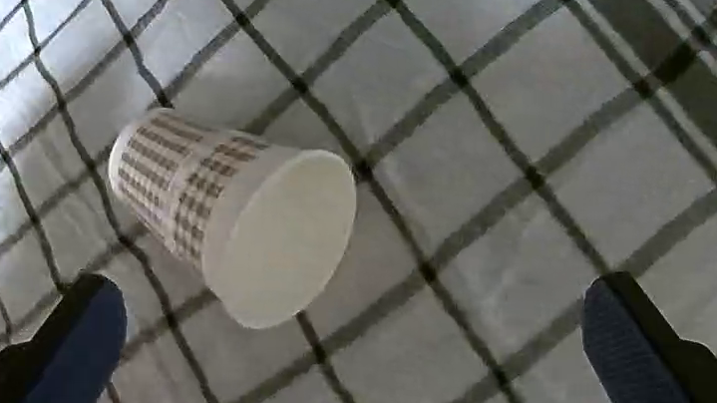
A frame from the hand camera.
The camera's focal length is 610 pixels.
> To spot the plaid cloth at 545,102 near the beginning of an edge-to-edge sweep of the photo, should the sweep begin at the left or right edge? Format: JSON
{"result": "right"}
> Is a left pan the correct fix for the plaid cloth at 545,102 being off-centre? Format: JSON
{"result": "no"}
